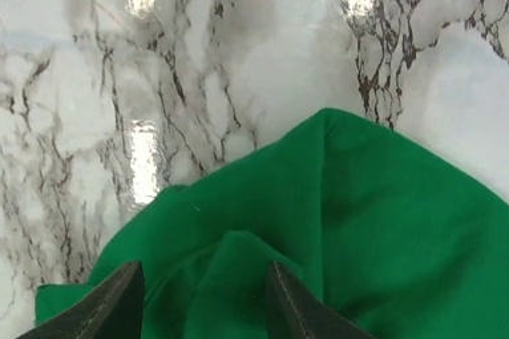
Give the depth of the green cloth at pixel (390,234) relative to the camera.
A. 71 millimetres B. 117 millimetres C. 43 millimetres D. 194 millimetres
D

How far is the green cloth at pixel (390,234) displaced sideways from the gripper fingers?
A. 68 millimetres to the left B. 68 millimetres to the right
B

